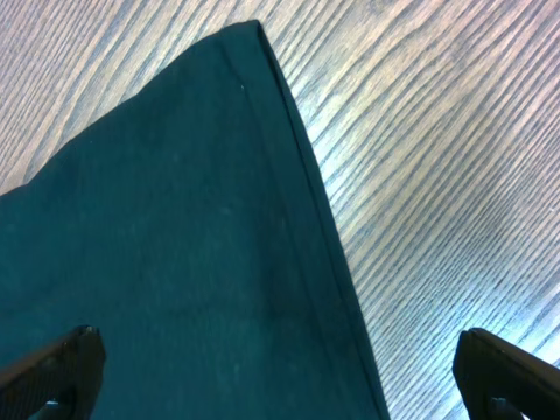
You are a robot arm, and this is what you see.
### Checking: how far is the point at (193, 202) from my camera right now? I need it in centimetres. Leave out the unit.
21.8

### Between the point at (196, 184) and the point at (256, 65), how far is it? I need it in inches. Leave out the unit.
2.9

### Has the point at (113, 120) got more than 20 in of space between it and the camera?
No.

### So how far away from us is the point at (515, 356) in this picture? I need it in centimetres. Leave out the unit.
7.4

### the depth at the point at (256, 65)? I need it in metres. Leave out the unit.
0.210

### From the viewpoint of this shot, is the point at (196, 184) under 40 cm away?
Yes.

